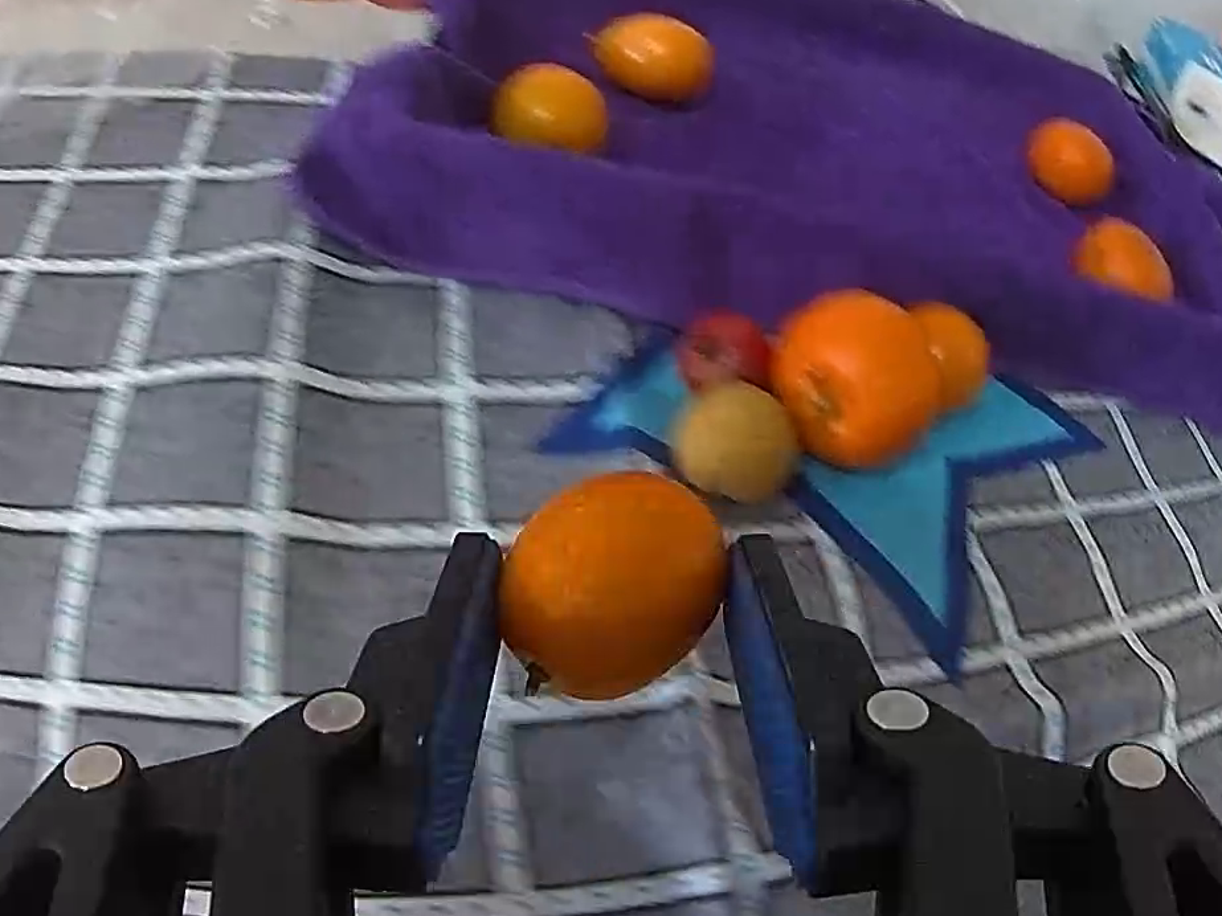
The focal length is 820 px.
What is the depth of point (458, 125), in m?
0.23
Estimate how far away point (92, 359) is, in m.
0.17
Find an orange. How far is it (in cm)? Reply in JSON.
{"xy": [611, 583], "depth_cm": 10.0}
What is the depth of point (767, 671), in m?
0.09
